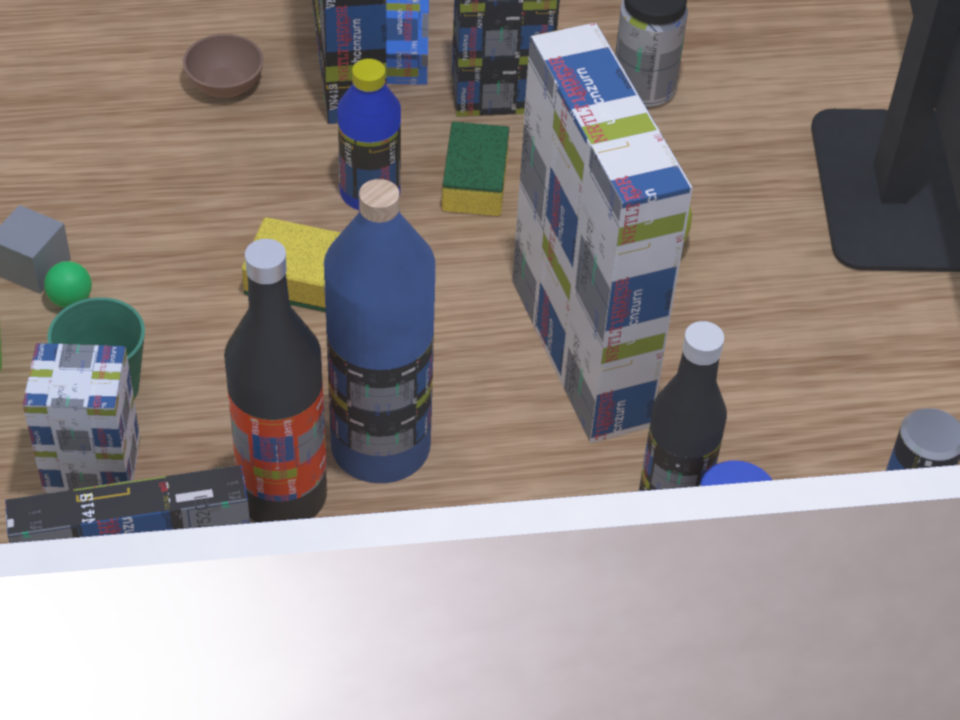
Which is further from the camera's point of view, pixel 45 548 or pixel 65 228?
pixel 65 228

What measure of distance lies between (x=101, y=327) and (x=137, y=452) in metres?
0.121

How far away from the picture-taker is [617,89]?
1.536 meters

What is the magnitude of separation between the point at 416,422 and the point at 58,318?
0.329 meters

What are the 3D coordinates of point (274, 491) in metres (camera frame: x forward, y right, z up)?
(1.576, -0.169, -0.108)

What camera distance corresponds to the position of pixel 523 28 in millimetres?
1866

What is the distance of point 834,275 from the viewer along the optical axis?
71.95 inches

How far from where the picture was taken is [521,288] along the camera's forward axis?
1781 mm

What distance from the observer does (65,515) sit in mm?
1505

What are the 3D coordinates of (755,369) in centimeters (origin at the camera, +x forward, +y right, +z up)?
(174.9, 25.2, -0.9)

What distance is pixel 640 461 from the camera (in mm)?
1677

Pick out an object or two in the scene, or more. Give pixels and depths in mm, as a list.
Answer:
- sponge [475,168]: 1848 mm
- box [81,416]: 1545 mm

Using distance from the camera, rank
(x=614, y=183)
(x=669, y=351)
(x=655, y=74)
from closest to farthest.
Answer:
1. (x=614, y=183)
2. (x=669, y=351)
3. (x=655, y=74)

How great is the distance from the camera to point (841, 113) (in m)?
1.959

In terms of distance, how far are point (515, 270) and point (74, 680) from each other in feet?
2.793

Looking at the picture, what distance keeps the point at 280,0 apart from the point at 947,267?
760mm

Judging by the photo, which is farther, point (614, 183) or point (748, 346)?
point (748, 346)

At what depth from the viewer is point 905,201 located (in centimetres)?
187.6
